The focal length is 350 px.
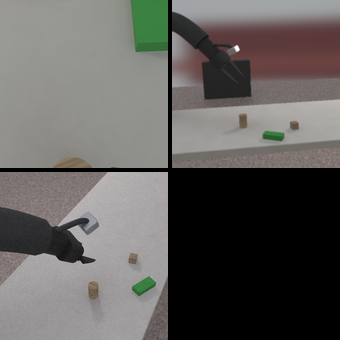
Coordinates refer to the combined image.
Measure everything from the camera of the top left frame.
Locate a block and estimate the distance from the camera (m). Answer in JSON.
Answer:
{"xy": [153, 11], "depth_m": 0.329}

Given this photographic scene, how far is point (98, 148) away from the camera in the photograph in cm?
31.0

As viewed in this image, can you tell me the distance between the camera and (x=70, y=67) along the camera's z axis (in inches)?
13.15

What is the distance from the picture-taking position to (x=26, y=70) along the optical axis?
334mm

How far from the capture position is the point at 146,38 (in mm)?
321

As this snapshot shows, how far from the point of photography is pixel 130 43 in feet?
1.117

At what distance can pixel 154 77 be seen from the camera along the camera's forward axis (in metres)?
0.329

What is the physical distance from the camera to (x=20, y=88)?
32.8 centimetres
